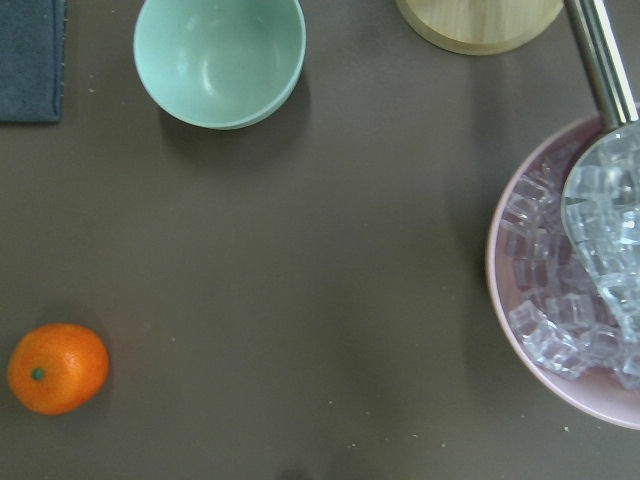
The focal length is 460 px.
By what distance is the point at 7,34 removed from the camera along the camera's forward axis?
426 millimetres

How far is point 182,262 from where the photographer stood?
409 mm

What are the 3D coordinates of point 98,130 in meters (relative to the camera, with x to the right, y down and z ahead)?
(-0.203, -0.099, 0.422)

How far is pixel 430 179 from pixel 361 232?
7.3 cm

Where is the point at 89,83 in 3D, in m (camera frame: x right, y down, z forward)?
(-0.213, -0.143, 0.425)

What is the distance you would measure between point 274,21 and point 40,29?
22.3cm

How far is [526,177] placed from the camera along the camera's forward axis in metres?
0.31

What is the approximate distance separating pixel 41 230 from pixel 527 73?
0.45 meters

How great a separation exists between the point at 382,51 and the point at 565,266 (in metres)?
0.23

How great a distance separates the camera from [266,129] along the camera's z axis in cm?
40.6

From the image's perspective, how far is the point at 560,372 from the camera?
0.31 m

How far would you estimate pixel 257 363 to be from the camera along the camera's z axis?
0.40 m

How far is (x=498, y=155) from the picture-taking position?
384mm

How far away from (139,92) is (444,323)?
13.29 inches

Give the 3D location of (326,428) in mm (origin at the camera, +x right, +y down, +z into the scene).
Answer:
(4, 161, 391)

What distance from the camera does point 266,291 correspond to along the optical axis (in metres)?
0.40

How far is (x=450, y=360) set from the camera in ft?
1.25

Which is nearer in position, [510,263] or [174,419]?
[510,263]

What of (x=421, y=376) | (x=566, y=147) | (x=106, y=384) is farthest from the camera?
(x=106, y=384)

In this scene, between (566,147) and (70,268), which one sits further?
(70,268)

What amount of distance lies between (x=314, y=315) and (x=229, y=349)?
0.08 m

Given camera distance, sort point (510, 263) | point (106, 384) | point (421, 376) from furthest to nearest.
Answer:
1. point (106, 384)
2. point (421, 376)
3. point (510, 263)
